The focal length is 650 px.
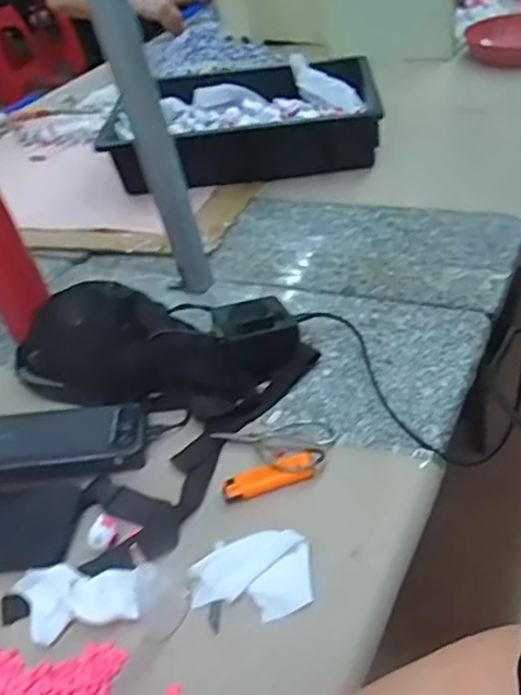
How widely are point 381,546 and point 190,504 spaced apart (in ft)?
0.56

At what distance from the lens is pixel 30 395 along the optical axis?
76.1cm

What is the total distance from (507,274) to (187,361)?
400 mm

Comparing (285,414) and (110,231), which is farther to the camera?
(110,231)

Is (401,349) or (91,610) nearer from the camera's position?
(91,610)

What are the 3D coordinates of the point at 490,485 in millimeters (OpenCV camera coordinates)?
(517, 311, 1391)

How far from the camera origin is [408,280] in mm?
802

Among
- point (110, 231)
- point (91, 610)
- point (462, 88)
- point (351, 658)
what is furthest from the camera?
point (462, 88)

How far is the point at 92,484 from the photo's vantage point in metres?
0.61

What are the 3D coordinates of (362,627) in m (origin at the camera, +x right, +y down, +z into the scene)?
(0.075, 0.206, 0.461)

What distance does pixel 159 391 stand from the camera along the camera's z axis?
2.369 ft

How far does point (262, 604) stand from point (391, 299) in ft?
1.35

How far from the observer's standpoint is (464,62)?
4.477 feet

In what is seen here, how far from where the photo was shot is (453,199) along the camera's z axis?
134.7 cm

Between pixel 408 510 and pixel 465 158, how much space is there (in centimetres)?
98.6

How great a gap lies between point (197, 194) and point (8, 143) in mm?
568

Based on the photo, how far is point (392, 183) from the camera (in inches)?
56.74

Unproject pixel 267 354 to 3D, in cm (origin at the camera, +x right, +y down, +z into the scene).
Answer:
(1.0, 0.8, 68.0)

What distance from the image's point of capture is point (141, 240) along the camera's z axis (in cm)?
101.2

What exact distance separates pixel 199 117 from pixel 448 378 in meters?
0.76

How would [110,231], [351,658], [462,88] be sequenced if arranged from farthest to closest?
[462,88]
[110,231]
[351,658]

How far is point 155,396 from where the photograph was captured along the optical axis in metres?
0.72
